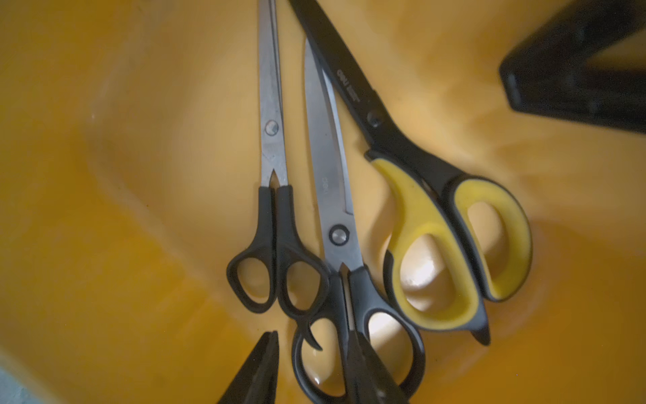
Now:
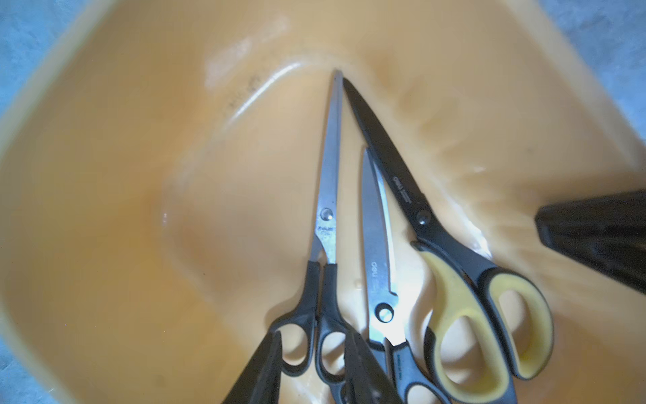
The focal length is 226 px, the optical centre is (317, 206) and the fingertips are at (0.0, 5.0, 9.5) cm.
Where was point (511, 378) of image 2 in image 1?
[481, 299]
